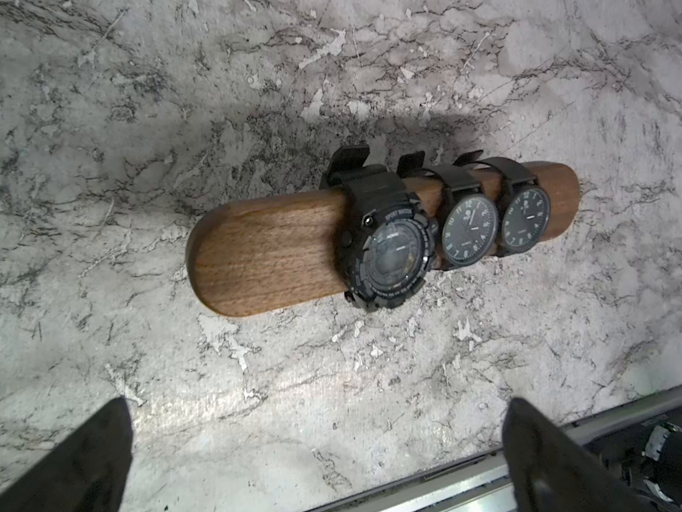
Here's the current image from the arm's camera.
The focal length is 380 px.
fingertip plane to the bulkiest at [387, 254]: 8.7 centimetres
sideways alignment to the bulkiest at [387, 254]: right: 3.7 centimetres
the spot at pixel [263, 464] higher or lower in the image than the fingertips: lower
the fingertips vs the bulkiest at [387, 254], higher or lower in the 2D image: lower
